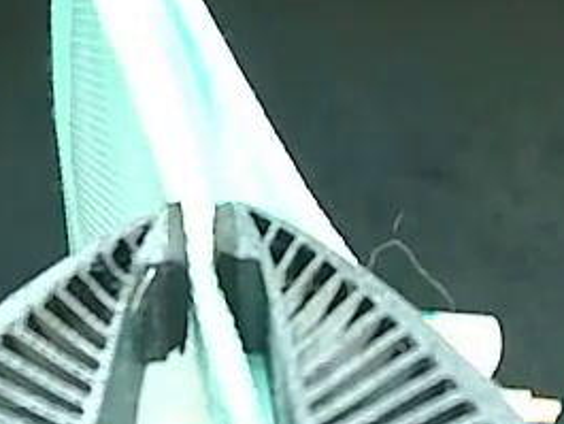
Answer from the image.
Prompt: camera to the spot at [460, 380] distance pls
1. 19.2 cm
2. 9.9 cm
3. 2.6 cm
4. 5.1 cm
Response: 2

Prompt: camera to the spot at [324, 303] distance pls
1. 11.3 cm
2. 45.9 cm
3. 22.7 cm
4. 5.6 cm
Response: 1

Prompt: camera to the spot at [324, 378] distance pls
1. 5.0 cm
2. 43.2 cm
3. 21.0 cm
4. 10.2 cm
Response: 4

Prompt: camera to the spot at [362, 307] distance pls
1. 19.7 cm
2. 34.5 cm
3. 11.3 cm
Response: 3

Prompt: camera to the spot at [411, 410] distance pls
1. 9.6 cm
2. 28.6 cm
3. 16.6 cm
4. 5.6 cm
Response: 1

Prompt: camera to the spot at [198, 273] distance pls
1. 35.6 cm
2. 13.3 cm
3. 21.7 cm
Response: 2

